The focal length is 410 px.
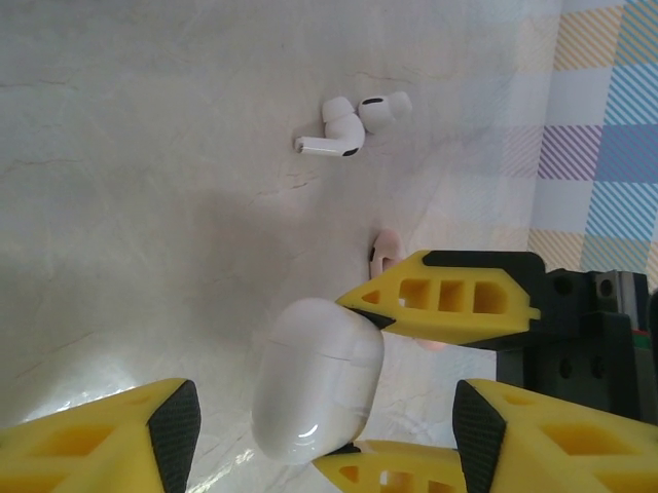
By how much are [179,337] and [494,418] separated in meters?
0.088

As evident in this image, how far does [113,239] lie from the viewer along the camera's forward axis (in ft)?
0.325

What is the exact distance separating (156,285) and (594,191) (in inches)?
28.96

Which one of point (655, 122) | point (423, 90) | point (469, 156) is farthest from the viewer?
point (655, 122)

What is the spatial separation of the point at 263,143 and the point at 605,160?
0.698 meters

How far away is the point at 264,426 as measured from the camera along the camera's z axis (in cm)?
10.3

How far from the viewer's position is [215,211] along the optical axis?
124 mm

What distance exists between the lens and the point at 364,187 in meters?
0.196

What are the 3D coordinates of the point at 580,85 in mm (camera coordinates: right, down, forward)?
(416, -263, 646)

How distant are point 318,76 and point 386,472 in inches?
5.49

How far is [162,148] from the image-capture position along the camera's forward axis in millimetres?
106

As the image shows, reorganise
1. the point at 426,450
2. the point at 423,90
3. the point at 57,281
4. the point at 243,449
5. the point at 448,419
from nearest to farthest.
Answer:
1. the point at 57,281
2. the point at 426,450
3. the point at 243,449
4. the point at 423,90
5. the point at 448,419

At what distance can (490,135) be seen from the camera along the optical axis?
0.371 meters

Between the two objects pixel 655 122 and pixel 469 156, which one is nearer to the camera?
pixel 469 156

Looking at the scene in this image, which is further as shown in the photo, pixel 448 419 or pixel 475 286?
pixel 448 419

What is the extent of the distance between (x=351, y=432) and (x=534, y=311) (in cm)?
6.8

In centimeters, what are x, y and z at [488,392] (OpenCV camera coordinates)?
(3.2, 2.8, 7.8)

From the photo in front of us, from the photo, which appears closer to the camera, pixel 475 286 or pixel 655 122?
pixel 475 286

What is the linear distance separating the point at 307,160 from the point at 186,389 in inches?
3.85

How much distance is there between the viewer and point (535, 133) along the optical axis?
55.5cm

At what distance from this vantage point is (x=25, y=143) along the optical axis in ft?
0.266

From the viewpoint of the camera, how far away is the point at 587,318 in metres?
0.126

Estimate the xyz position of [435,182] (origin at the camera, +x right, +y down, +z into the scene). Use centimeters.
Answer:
(7.6, -4.4, 27.3)
